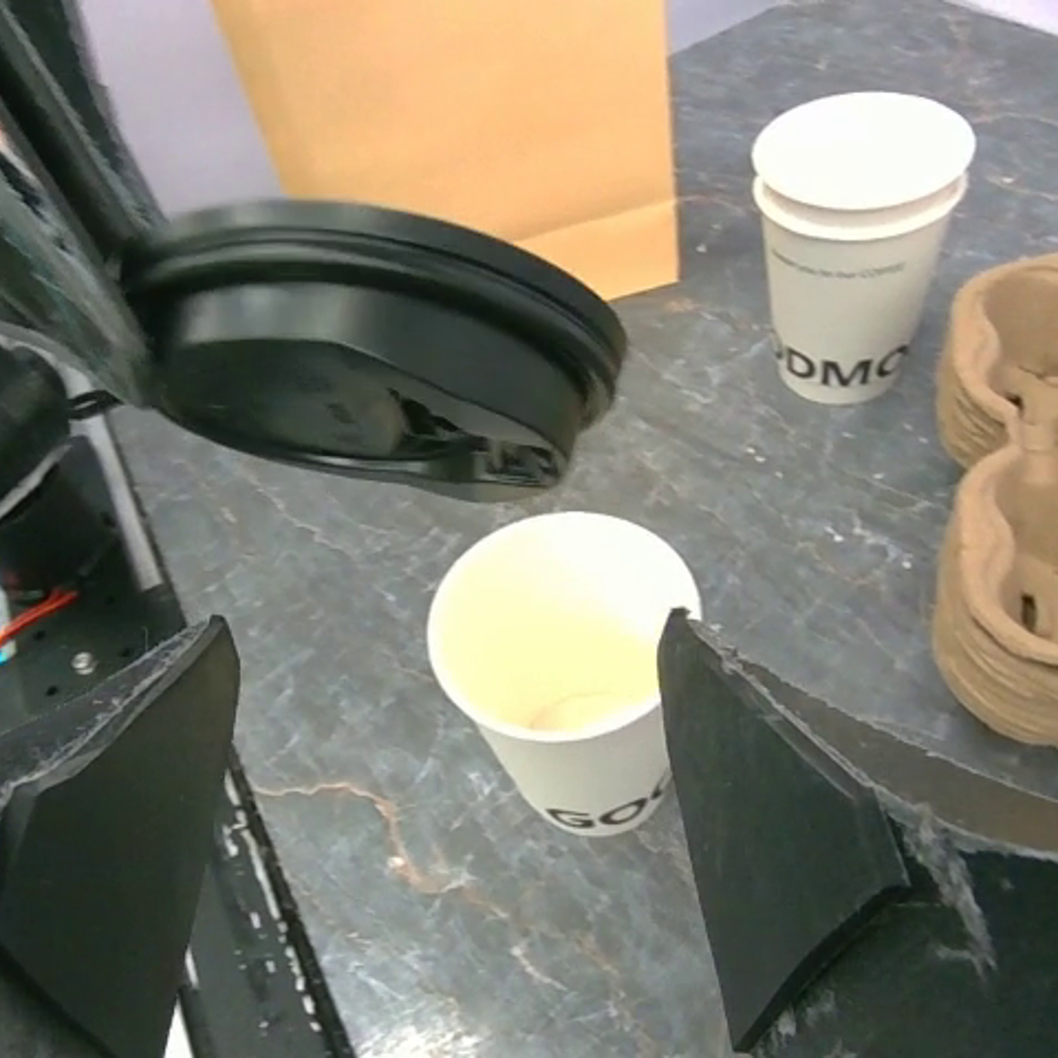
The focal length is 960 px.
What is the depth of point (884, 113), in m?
0.420
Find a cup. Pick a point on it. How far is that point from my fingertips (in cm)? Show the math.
Where the fingertips would meet: at (445, 639), depth ≈ 15.0 cm
Cup: at (867, 153), depth ≈ 40.8 cm
Forward = object depth − fingertip depth = 40.8 − 15.0 = 25.8 cm
Right of the fingertips ≈ 17.9 cm
Down from the fingertips ≈ -18.0 cm
Distance = √(forward² + right² + down²) = √(25.8² + 17.9² + (-18.0)²) = 36.2 cm
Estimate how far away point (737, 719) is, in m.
0.108
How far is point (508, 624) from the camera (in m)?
0.338
